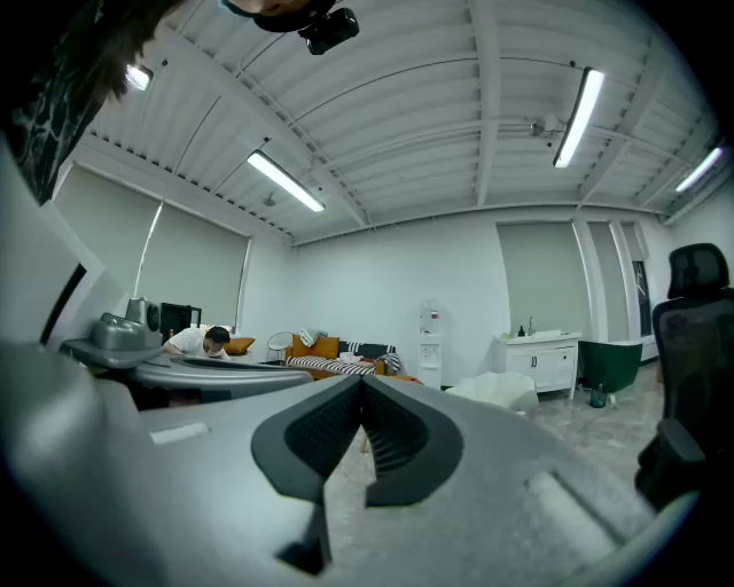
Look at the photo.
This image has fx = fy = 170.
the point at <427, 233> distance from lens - 2616 mm
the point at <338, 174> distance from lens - 2000 mm
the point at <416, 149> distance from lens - 1585 mm
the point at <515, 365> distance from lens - 1437 mm
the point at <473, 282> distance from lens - 2210 mm
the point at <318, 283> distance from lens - 3349 mm
